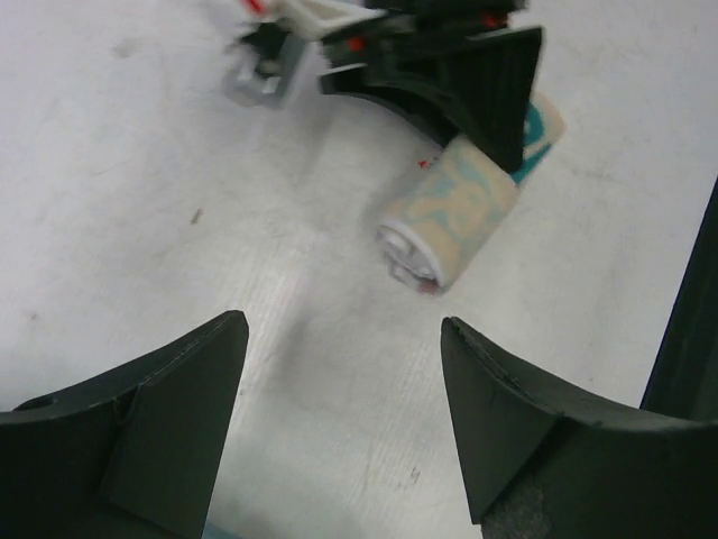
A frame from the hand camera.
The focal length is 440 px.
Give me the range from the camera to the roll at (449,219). 259 mm.
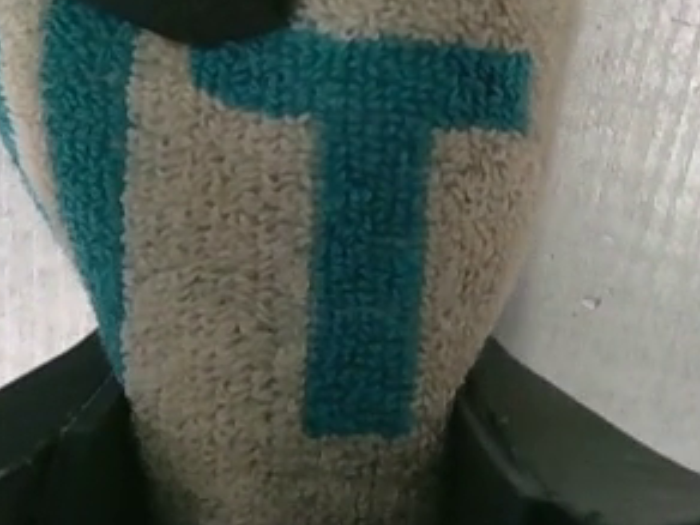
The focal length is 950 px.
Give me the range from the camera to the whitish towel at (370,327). 94 mm.
